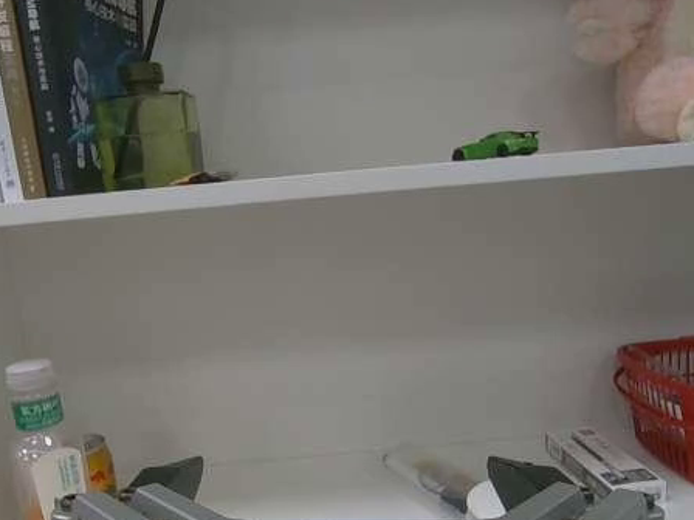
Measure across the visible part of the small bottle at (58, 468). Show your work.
Real size: about 5.9 cm
Endpoints: (14, 472), (83, 467)
Size in the image = sqrt((83 - 14)^2 + (472 - 467)^2) = 69 px
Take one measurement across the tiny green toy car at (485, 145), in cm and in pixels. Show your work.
Real size: about 7.4 cm
Endpoints: (456, 148), (538, 141)
Size in the image = sqrt((538 - 456)^2 + (148 - 141)^2) = 82 px
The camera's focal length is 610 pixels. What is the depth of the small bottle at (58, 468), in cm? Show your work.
Depth = focal length * real size / size in the image = 610 * 5.9 / 69 = 52.2 cm
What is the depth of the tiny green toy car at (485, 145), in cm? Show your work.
Depth = focal length * real size / size in the image = 610 * 7.4 / 82 = 55.0 cm
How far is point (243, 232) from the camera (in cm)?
71.6
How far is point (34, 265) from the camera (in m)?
0.722
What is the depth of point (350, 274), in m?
0.728
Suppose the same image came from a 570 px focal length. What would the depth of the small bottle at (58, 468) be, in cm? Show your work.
Depth = focal length * real size / size in the image = 570 * 5.9 / 69 = 48.7 cm
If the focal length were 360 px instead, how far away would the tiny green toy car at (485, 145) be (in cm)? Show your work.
Depth = focal length * real size / size in the image = 360 * 7.4 / 82 = 32.5 cm
